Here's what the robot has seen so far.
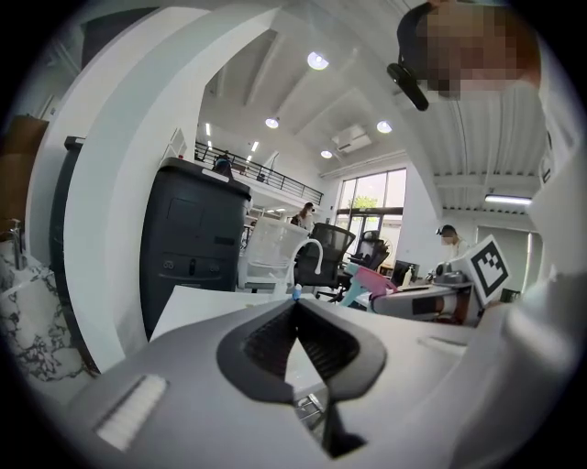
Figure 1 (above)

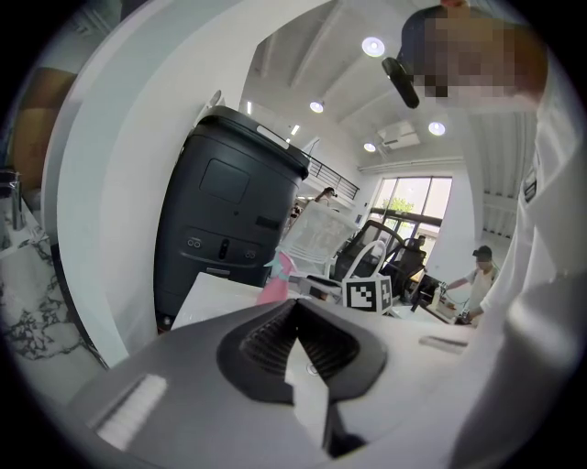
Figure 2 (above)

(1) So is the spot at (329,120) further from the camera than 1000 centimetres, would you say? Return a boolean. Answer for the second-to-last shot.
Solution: False
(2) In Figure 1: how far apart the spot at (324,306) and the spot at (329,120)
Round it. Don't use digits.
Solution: Six hundred seven centimetres.
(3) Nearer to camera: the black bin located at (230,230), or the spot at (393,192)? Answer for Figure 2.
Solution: The black bin located at (230,230).
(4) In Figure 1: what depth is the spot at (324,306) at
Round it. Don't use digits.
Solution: Nine centimetres.
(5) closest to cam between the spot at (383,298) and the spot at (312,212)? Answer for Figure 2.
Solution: The spot at (383,298).
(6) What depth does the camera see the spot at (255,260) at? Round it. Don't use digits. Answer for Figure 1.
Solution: Ninety-eight centimetres.
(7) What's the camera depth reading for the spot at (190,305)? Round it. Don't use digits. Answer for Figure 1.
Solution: Thirty-nine centimetres.
